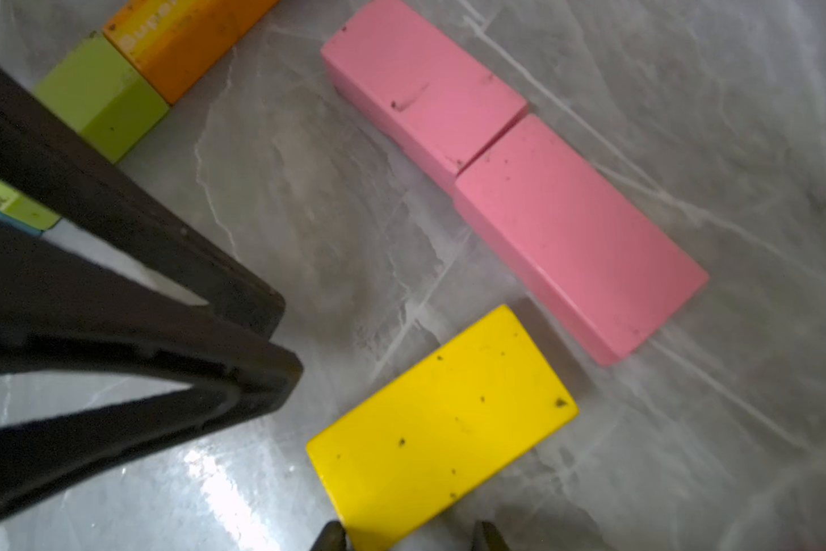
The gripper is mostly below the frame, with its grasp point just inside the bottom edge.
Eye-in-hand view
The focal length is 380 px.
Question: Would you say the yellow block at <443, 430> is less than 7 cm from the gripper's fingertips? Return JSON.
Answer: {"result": true}

